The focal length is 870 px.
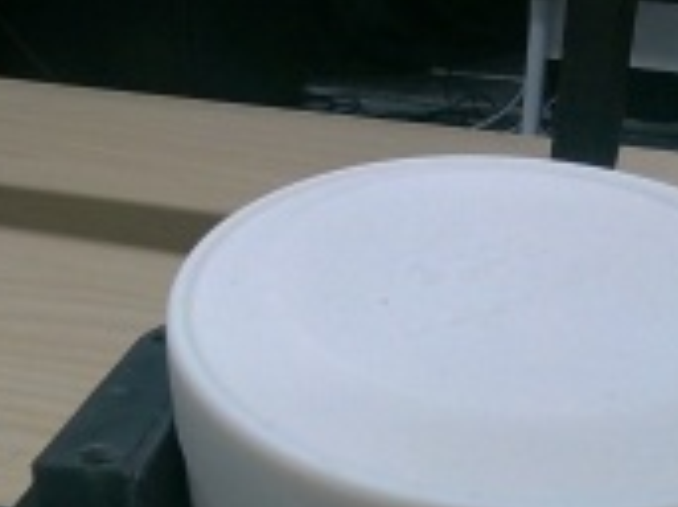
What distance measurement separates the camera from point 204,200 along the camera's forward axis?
8.77 inches

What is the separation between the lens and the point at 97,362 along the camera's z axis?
0.531 feet

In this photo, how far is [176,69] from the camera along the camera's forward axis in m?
1.759

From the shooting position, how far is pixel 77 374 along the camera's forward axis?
15.9 centimetres

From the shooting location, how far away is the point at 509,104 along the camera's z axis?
2.194 meters

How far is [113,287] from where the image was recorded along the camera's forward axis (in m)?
0.185

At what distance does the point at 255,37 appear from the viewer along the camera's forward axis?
77.92 inches

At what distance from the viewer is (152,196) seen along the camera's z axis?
22.4 centimetres
